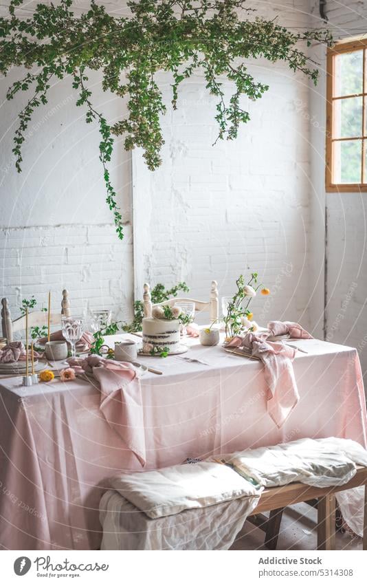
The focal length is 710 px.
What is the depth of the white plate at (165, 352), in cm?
302.0
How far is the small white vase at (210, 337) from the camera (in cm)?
318.6
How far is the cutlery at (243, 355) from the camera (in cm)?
299.6
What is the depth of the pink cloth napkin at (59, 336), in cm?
317.0
